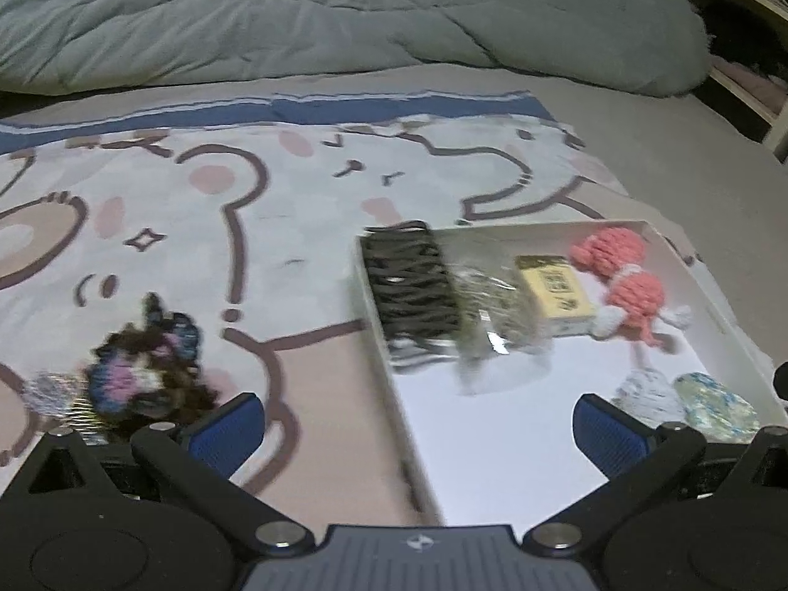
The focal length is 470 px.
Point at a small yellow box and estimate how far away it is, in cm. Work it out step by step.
Pixel: (550, 276)
Edges: (538, 255), (580, 334)
Apparent size = sqrt((580 - 538)^2 + (334 - 255)^2) = 89 px
True size ≈ 7.8 cm
Depth = focal length * true size / apparent size = 470 * 7.8 / 89 = 41.2 cm
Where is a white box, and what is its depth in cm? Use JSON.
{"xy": [498, 457], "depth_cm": 30.0}
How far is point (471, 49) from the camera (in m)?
0.739
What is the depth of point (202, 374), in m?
0.290
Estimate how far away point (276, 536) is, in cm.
6.0
